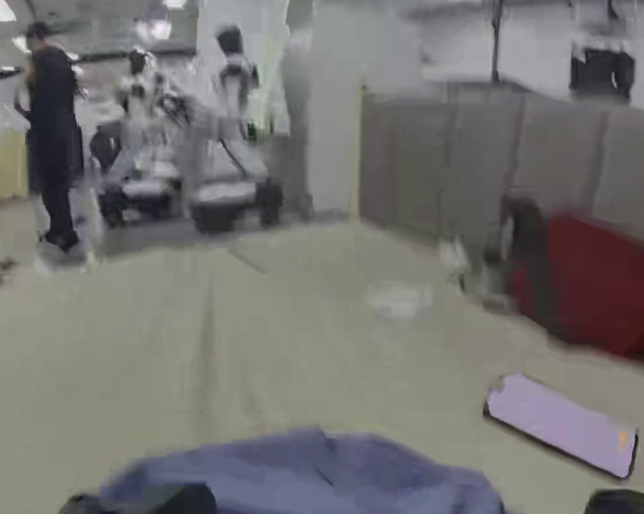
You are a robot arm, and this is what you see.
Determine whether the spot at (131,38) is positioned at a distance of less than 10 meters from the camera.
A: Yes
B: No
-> A: Yes
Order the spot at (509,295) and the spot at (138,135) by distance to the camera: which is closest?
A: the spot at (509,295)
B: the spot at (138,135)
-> A: the spot at (509,295)
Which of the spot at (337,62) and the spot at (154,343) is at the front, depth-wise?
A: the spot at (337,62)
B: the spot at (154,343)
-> B: the spot at (154,343)
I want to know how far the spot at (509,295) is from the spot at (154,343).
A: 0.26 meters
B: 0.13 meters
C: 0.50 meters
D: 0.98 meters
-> C: 0.50 meters
